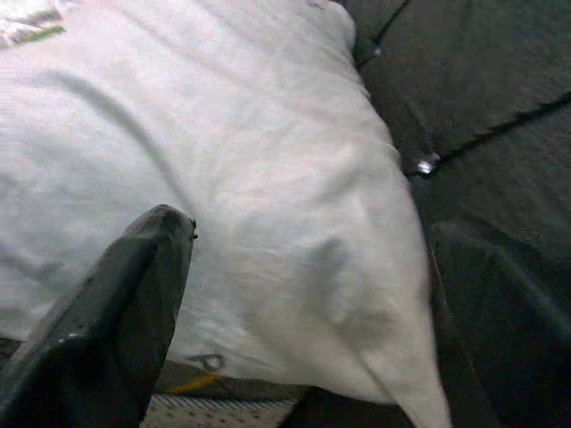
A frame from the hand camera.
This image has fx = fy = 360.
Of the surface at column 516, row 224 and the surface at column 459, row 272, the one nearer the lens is the surface at column 459, row 272.
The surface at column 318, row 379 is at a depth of 0.20 metres.
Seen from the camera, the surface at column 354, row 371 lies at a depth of 0.19 metres.
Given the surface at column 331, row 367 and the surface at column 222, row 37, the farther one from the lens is the surface at column 222, row 37.
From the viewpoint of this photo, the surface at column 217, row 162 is 0.19 metres away.
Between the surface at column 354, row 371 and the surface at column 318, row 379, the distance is 0.02 metres.
